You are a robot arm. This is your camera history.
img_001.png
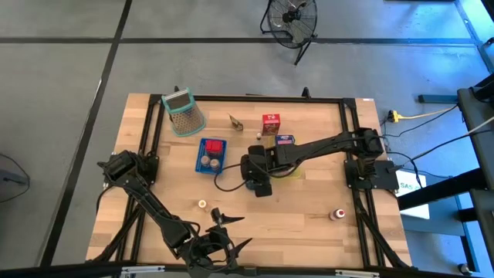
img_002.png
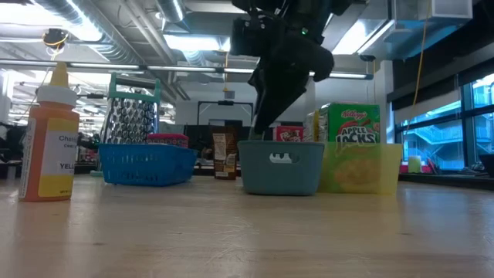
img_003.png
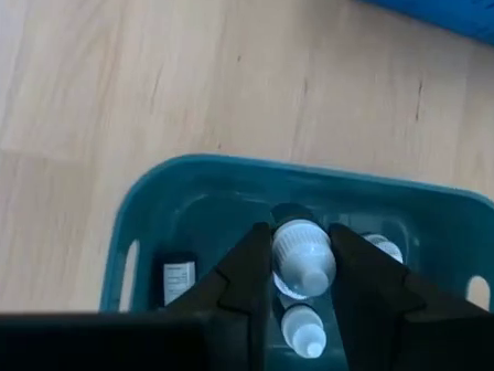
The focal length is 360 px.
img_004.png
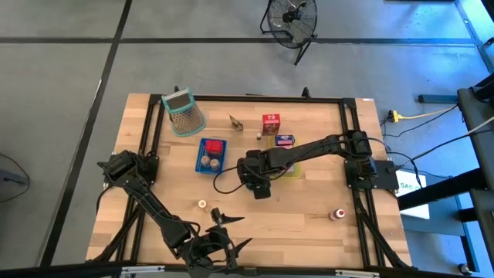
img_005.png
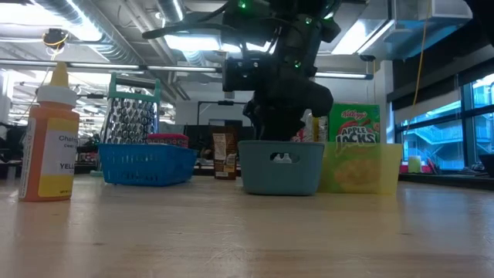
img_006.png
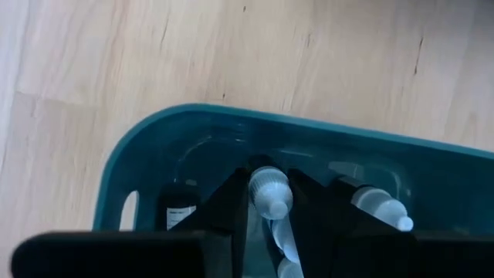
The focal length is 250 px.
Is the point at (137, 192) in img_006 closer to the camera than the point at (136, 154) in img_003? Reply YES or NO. YES.
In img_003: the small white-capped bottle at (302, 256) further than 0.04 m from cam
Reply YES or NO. YES.
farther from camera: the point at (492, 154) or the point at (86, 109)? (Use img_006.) point at (86, 109)
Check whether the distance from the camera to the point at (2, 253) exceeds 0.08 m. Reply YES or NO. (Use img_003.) YES.
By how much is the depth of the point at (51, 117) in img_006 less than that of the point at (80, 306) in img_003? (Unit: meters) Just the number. 0.051
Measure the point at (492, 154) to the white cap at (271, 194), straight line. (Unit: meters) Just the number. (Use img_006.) 0.076
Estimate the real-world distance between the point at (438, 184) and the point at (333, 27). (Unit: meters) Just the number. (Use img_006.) 0.096
